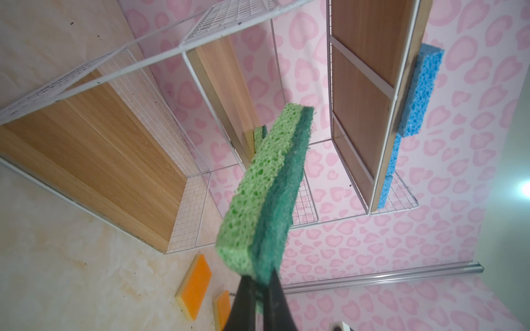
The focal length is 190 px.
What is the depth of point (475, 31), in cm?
44.5
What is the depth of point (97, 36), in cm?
34.7
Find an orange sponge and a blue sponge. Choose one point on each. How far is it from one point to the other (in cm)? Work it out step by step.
Orange sponge: at (194, 286), depth ≈ 42.9 cm
Blue sponge: at (429, 55), depth ≈ 14.6 cm
Offset in the image plane ≈ 44.6 cm
Depth offset = 42.9 - 14.6 = 28.3 cm
Straight-line distance = √(offset in the image plane² + depth offset²) = √(44.6² + 28.3²) = 52.8 cm
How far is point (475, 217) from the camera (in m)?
0.686
